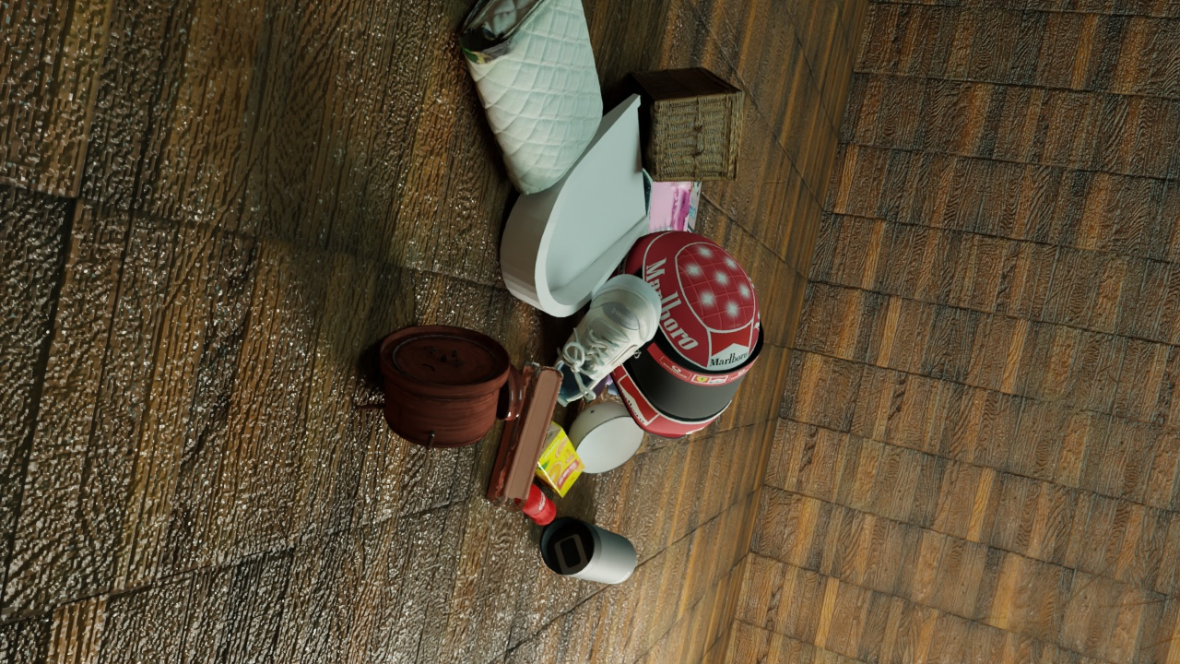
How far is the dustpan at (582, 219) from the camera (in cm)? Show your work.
Opposite edges: (639, 99), (499, 262)
True size across the view ≈ 25.5 cm
Size in pixels = √((639 - 499)² + (262 - 99)²) = 215 px
Focal length ≈ 850 px
Distance = focal length × true size / size in pixels = 850 × 25.5 / 215 = 100.8 cm
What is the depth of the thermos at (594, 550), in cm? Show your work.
Opposite edges: (541, 538), (636, 565)
True size across the view ≈ 15.4 cm
Size in pixels = √((636 - 541)² + (565 - 538)²) = 99 px
Distance = focal length × true size / size in pixels = 850 × 15.4 / 99 = 132.2 cm
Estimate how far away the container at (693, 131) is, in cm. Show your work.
Opposite edges: (632, 92), (743, 92)
True size across the view ≈ 14.6 cm
Size in pixels = 743 - 632 = 111 px
Distance = focal length × true size / size in pixels = 850 × 14.6 / 111 = 111.8 cm
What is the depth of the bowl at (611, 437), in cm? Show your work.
Opposite edges: (582, 470), (638, 426)
True size across the view ≈ 10.4 cm
Size in pixels = √((638 - 582)² + (470 - 426)²) = 71 px
Distance = focal length × true size / size in pixels = 850 × 10.4 / 71 = 124.5 cm
